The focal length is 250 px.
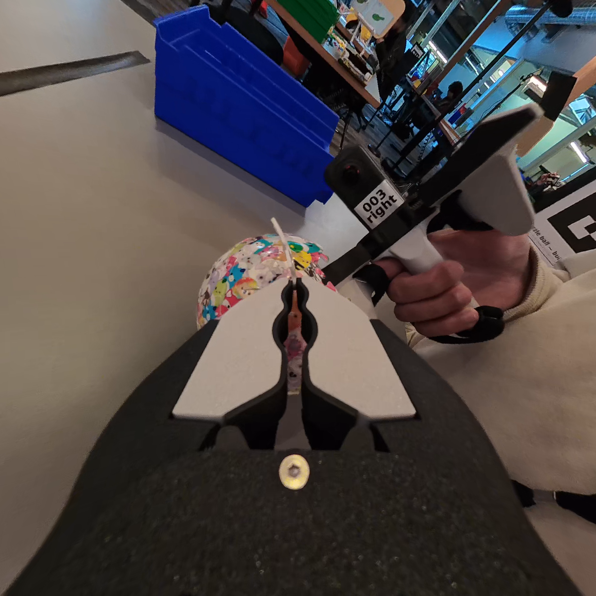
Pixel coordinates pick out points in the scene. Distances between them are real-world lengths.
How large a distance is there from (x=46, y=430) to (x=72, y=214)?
7.13 inches

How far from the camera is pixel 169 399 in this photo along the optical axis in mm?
67

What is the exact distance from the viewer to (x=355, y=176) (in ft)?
0.784

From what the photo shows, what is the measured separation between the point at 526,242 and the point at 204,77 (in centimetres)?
39.3

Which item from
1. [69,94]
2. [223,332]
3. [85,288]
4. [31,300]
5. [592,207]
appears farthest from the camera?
[592,207]

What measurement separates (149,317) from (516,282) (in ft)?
1.040

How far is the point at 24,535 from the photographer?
0.432 feet

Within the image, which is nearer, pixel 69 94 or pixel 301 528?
pixel 301 528

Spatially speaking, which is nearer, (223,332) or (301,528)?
(301,528)

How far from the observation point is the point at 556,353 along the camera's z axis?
9.40 inches

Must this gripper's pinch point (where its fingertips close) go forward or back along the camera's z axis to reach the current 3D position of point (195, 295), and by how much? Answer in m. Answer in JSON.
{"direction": "forward", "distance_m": 0.111}

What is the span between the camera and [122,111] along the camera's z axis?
0.328 metres

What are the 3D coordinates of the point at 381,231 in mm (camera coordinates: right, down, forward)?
(69, -56, 209)

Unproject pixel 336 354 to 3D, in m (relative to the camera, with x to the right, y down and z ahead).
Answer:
(0.013, 0.018, 0.080)

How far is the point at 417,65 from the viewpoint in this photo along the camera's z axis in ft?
14.191

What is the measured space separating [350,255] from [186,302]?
6.43 inches

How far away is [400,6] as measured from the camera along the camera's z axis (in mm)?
1722

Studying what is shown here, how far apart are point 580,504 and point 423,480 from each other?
0.797 feet

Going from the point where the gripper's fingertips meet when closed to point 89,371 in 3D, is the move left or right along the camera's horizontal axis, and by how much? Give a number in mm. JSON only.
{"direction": "left", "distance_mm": 148}

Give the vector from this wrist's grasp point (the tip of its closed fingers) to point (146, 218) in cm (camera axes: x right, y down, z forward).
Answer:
(-16.1, -7.5, 12.4)

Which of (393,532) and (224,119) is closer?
(393,532)

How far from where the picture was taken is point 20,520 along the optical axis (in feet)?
0.438

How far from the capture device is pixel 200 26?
0.402 m

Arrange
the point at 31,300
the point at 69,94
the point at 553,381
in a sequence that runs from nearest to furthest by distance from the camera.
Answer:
the point at 31,300, the point at 553,381, the point at 69,94

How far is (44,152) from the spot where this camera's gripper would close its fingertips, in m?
0.294

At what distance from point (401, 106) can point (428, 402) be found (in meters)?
5.761

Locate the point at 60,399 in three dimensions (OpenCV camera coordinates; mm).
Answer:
(-156, 67, 164)
